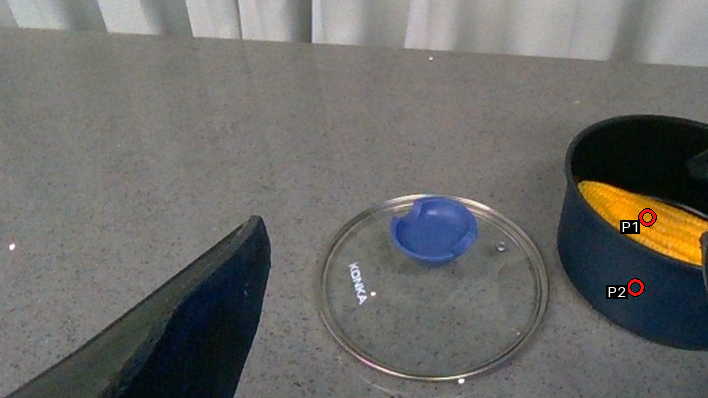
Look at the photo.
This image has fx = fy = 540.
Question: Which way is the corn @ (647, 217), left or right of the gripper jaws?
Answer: Right

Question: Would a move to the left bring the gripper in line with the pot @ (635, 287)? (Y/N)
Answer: N

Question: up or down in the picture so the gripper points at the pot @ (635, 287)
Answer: Down

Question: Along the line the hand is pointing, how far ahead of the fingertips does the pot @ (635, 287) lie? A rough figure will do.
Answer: 17cm

